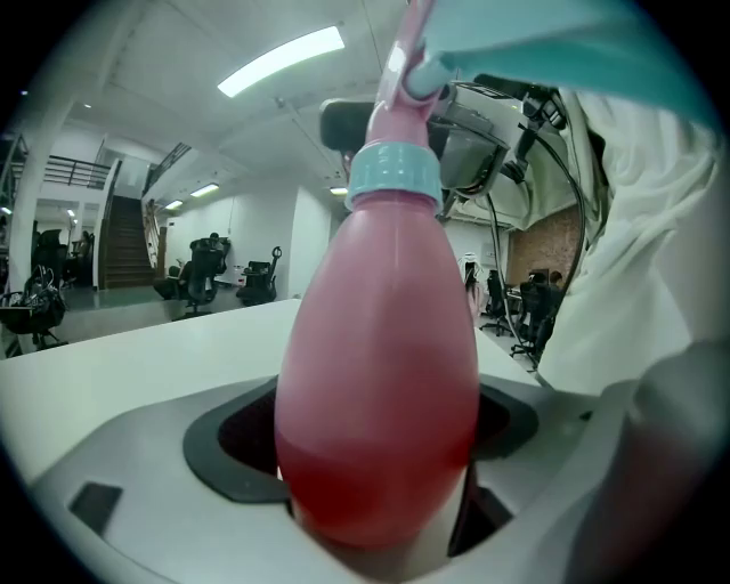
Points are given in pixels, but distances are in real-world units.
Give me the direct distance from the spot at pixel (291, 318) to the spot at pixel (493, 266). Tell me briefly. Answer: Roughly 4987 millimeters.
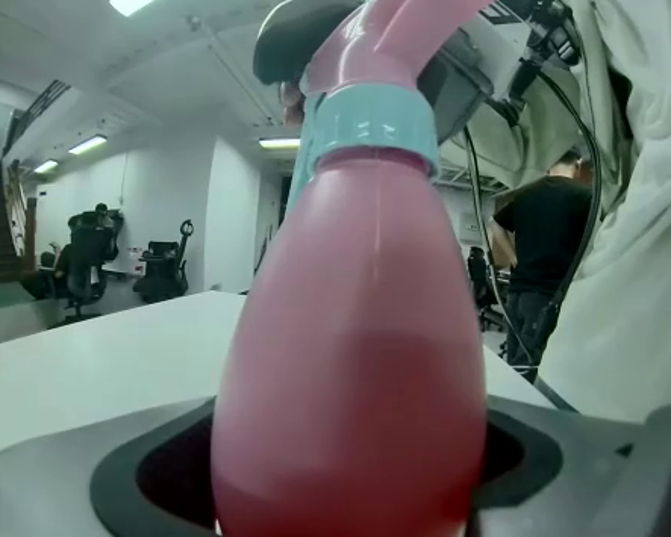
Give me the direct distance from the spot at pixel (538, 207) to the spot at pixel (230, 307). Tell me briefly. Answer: Roughly 1232 millimeters.
